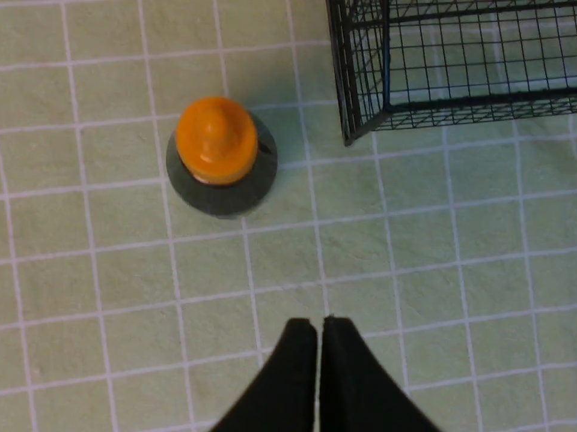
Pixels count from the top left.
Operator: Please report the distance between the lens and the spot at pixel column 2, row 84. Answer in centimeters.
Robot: It's roughly 34.7 cm from the lens.
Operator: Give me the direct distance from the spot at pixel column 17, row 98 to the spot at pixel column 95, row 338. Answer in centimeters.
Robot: Around 15.8 cm.
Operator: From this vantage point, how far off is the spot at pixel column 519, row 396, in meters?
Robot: The spot at pixel column 519, row 396 sits about 0.372 m away.
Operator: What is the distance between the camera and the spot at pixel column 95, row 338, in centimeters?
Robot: Its depth is about 34.8 cm.
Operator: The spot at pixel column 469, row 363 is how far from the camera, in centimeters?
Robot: I'd estimate 36.9 cm.
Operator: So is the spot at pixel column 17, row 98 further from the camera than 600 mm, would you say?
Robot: no
